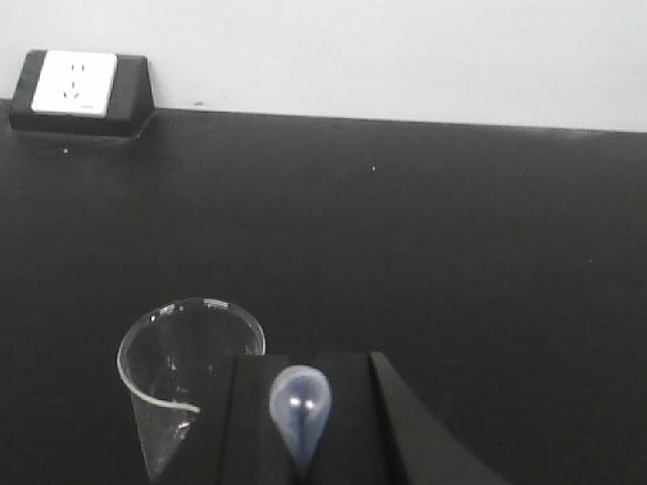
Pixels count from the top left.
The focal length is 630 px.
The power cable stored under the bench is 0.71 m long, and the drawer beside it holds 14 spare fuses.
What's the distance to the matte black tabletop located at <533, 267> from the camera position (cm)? 54.6 cm.
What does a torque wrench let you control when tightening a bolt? It lets you control how much turning force is applied to the bolt.
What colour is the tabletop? Black
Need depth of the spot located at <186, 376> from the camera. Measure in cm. 36.5 cm.
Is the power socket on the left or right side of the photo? The left side
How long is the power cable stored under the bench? The power cable is 0.71 m long.
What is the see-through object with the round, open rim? A clear beaker or cup
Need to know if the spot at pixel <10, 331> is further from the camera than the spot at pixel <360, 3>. No.
